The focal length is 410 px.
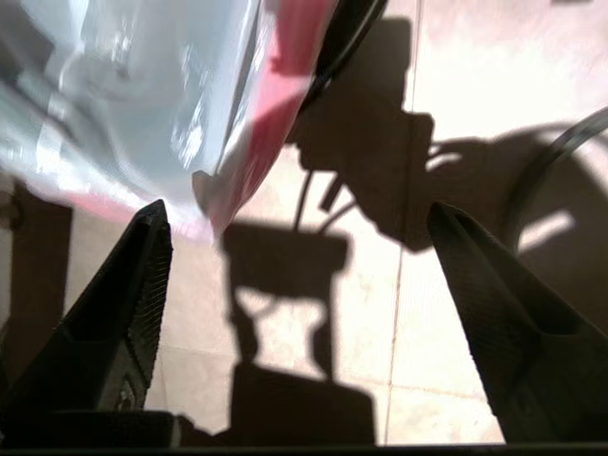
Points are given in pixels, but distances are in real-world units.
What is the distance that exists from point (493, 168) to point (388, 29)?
16.0 centimetres

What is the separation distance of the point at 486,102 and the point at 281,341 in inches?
13.28

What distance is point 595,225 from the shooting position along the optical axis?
390 millimetres

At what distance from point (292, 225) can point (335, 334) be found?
0.137 meters

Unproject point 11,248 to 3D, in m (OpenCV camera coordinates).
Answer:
(-0.428, 0.030, 0.563)

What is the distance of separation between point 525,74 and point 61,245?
575mm

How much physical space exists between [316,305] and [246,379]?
14.9 cm

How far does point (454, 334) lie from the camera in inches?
17.68

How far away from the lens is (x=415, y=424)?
0.491 meters

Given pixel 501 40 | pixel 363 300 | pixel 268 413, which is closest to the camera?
pixel 501 40

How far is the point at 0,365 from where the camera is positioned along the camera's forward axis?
2.059ft

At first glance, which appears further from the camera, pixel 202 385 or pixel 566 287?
pixel 202 385

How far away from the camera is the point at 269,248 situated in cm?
46.8

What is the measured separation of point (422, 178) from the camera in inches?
16.16

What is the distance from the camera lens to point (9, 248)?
0.564 meters

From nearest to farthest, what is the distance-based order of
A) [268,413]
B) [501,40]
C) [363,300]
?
[501,40]
[363,300]
[268,413]

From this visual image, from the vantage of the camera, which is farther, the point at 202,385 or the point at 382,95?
the point at 202,385

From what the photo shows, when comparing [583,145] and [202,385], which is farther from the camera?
[202,385]

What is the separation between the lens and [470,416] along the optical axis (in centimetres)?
47.2

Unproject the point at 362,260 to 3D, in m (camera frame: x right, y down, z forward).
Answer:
(0.062, 0.035, 0.448)

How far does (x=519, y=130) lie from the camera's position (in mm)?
380

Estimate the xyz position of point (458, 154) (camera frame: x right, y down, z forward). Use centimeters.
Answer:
(14.4, -6.9, 39.7)

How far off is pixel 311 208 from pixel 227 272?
13.2cm
